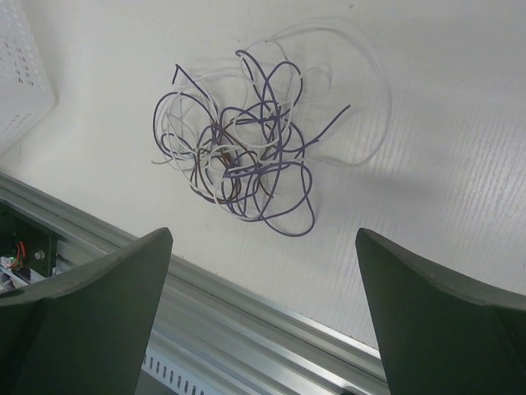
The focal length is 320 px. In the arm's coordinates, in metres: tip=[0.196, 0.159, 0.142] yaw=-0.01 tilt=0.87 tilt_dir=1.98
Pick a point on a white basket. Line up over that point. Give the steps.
White basket: at (26, 94)
Where the gripper would land: (331, 207)
Error right in the picture ≈ -0.338 m
Error up in the picture ≈ 0.116 m
Picture right, in the arm's axes = (cos(yaw), sin(yaw)) = (cos(-0.01), sin(-0.01)) = (1.000, -0.010)
Picture up, in the arm's axes = (-sin(yaw), cos(yaw)) = (0.010, 1.000)
Move = error right × picture right + error up × picture up = -0.338 × (1.000, -0.010) + 0.116 × (0.010, 1.000) = (-0.337, 0.119) m
New position = tip + move = (0.196, 0.159) + (-0.337, 0.119) = (-0.141, 0.278) m
Length of the move = √((-0.337)² + 0.119²) = 0.357 m
Lined up before moving (within 0.02 m)? 0.357 ≥ 0.02, so no
